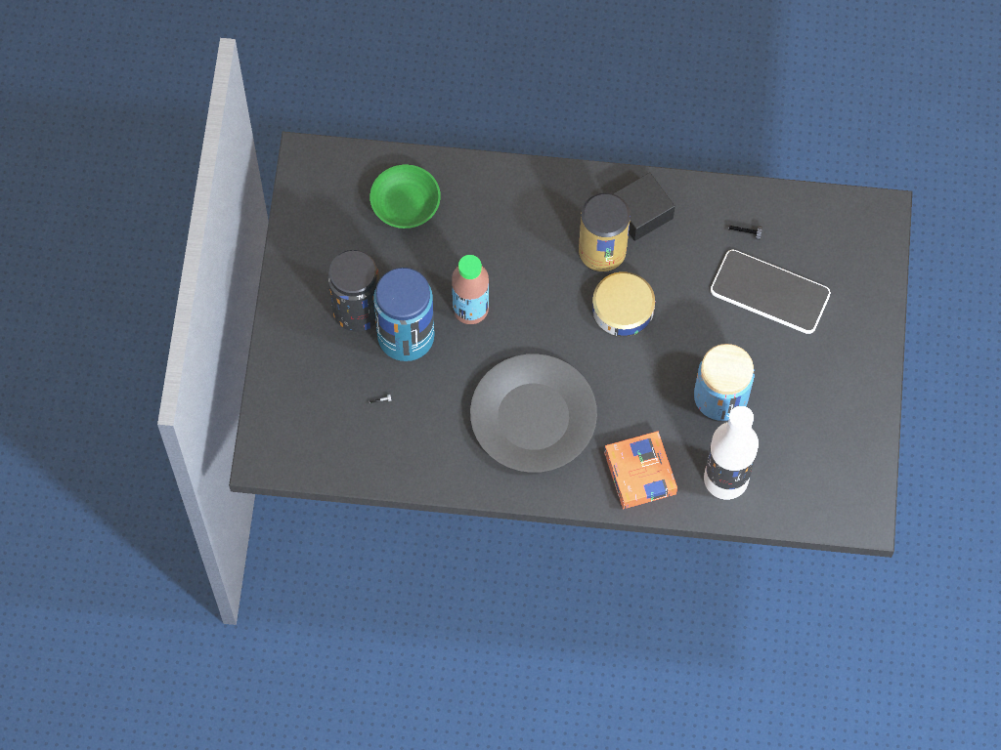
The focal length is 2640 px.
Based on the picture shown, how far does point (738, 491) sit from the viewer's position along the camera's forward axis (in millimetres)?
3500

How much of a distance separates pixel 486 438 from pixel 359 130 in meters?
1.062

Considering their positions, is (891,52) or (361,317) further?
(891,52)

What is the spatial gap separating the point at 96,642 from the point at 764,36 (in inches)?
60.12

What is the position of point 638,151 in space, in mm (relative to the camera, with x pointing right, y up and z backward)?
(233, 376, -4433)

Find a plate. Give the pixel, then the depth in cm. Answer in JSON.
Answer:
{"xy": [533, 413], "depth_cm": 355.9}

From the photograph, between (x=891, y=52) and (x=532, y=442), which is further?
(x=891, y=52)

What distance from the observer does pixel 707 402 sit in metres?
3.515

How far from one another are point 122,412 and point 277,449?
778 mm

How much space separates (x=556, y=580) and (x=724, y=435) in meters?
0.848

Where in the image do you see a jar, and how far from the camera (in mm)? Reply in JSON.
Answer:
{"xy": [353, 290], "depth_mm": 3484}

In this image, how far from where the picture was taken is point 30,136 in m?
4.439

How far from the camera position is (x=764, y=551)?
4.173 m

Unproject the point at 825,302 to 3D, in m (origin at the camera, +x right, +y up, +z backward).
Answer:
(0.446, 0.100, -3.618)

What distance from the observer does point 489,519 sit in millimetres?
4191

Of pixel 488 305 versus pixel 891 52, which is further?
pixel 891 52

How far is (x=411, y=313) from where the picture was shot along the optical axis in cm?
345.0

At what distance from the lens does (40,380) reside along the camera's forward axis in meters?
4.275

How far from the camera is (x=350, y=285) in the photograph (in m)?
3.486
